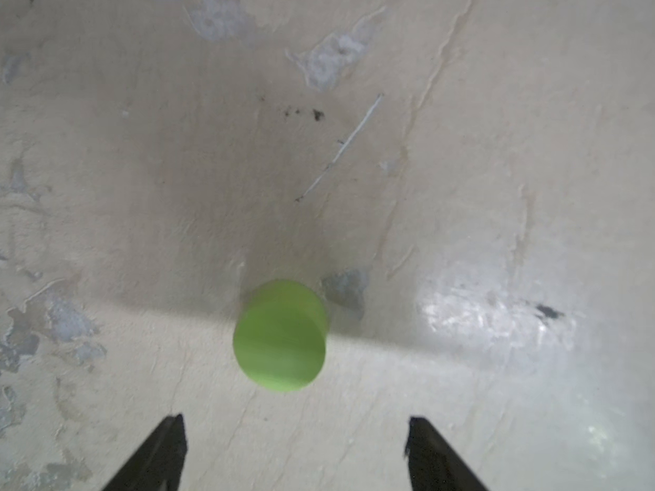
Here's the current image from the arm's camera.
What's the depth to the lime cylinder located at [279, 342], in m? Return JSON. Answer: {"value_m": 0.111}
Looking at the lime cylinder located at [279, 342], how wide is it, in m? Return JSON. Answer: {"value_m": 0.028}
